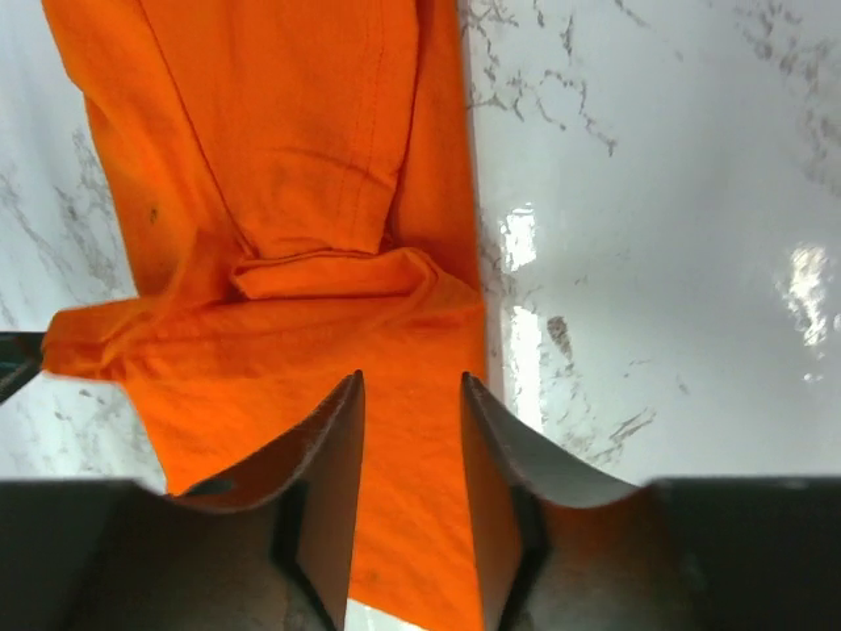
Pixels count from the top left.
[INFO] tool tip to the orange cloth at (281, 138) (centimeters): 11
